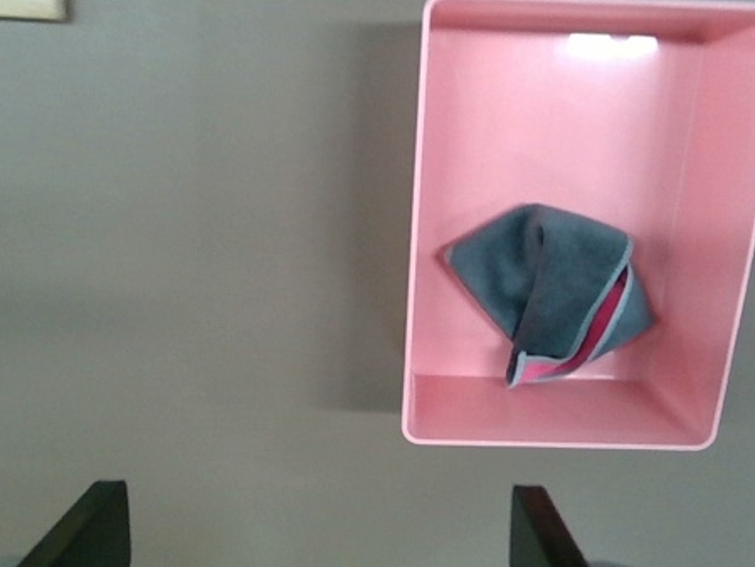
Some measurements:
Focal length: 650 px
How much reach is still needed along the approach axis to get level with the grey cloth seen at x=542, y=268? Roughly 37.2 cm ahead of the tips.
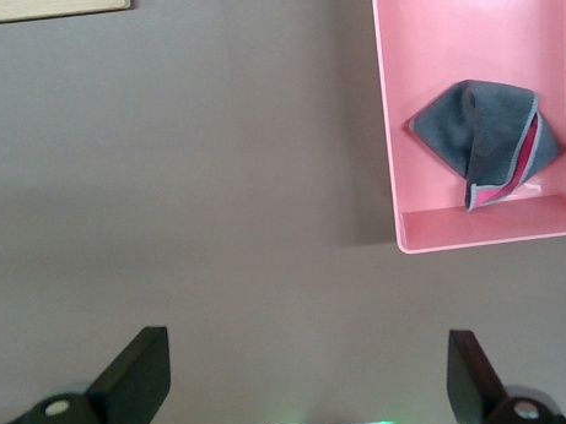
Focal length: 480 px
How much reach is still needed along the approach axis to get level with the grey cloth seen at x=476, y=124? Roughly 40.6 cm ahead of the tips.
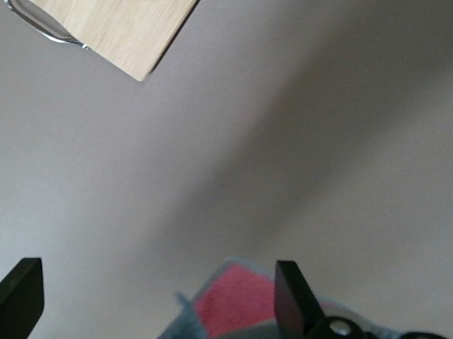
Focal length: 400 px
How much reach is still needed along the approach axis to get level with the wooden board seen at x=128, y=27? Roughly 21.1 cm ahead of the tips.
